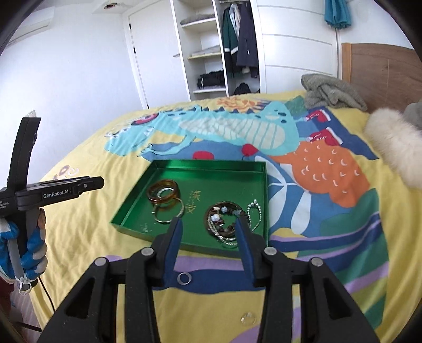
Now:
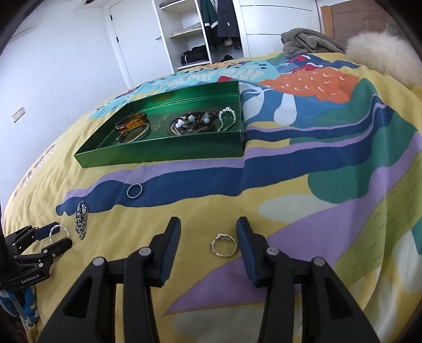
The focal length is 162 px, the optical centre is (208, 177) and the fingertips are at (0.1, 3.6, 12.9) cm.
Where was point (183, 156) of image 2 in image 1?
[220, 254]
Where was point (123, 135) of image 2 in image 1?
[157, 206]
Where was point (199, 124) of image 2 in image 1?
[233, 226]
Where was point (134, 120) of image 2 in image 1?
[168, 193]
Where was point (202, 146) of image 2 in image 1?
[235, 250]
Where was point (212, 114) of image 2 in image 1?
[243, 211]
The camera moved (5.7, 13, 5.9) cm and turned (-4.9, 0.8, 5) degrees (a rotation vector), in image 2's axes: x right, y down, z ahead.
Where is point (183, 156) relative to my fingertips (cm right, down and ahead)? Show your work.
Same point in image 1: (220, 254)
Lens distortion: too large to triangulate
Estimated depth ~ 19.0 cm
Right of the camera = (x - centre x) * depth / focal length = (183 - 208) * 19.0 / 162 = -2.9 cm
Down from the camera = (y - centre y) * depth / focal length = (156 - 177) * 19.0 / 162 = -2.5 cm
From the fingertips = (right, down, depth) - fingertips = (-2.9, -2.5, 19.0) - (0.1, 3.6, 12.9) = (-3.0, -6.1, 6.1) cm
If I closed now, would that point be between the fingertips? no
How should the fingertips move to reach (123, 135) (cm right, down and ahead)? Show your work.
Same point in image 1: (157, 206)
Lens distortion: too large to triangulate
Estimated depth ~ 28.5 cm
Right of the camera ~ -17.0 cm
Down from the camera ~ -8.4 cm
From the fingertips = (right, down, depth) - fingertips = (-17.0, -8.4, 28.5) - (0.1, 3.6, 12.9) = (-17.1, -12.0, 15.6) cm
If I closed now, would that point be between the fingertips? no
